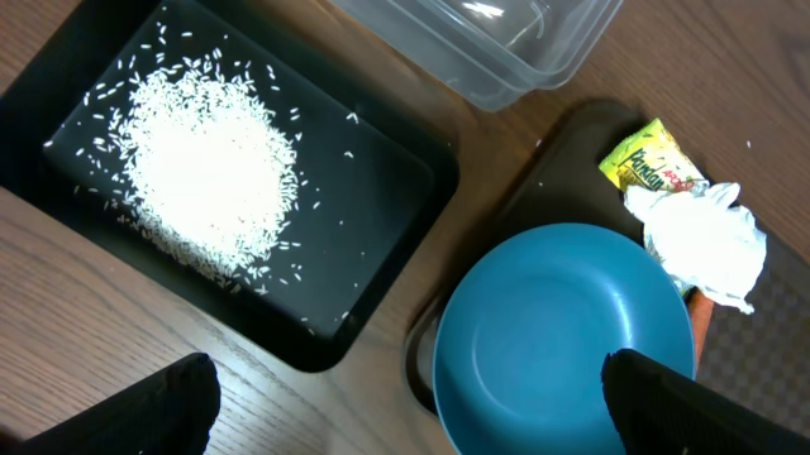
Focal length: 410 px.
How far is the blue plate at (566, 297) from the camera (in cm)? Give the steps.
True size ≈ 19.2 cm
Edges: (438, 339), (692, 339)
Size in pixels = 692 - 438 = 254 px
Depth = focal length × true size / size in pixels = 410 × 19.2 / 254 = 31.0 cm
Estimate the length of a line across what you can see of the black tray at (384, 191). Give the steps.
True size ≈ 28.4 cm
Edges: (50, 42), (399, 270)
Size in pixels = √((399 - 50)² + (270 - 42)²) = 417 px
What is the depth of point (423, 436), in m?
0.327
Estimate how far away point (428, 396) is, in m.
0.326
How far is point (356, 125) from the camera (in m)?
0.323
